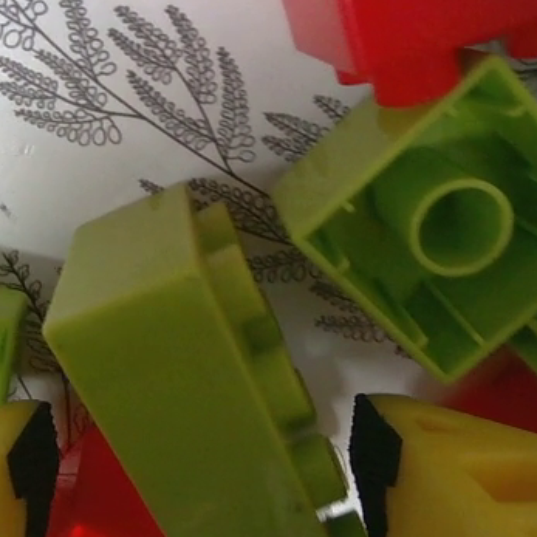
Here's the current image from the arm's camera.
If the robot grabbed at the view's centre and missed the long lime green lego @ 163,333, which way should the next attempt move, left or right?
[a] left [b] right
a
If the photo were flipped vertically, which side would the long lime green lego @ 163,333 be on, left or right?
[a] left [b] right
a
